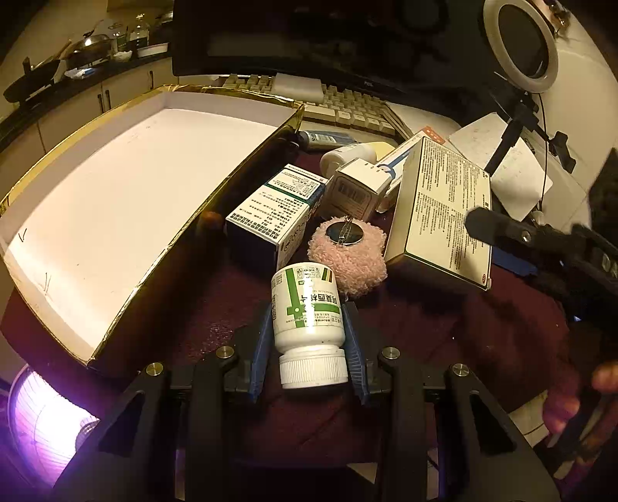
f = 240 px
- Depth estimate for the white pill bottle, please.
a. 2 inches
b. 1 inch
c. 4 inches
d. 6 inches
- c.
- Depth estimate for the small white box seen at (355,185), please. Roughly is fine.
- 6 inches
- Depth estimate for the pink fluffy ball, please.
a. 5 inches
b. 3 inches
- a.
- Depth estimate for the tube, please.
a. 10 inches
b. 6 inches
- a.
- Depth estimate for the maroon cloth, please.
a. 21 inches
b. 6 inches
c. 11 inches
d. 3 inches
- b.
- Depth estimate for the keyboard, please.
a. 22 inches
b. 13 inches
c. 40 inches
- b.
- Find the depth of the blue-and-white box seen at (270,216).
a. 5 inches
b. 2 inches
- a.
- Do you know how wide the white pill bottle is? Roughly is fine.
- 1 inch
